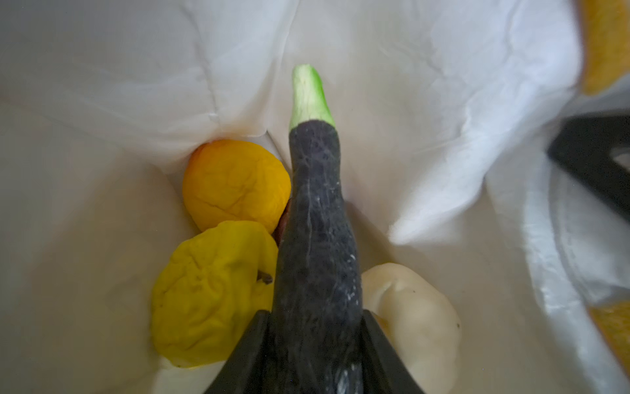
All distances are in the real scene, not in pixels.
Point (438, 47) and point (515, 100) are 1.1 inches apart.
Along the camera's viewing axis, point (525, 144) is 3.1 inches out.
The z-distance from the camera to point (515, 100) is 2.7 inches.
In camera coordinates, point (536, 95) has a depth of 2.6 inches.
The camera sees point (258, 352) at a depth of 2.7 inches.
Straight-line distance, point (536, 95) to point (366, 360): 3.8 inches.
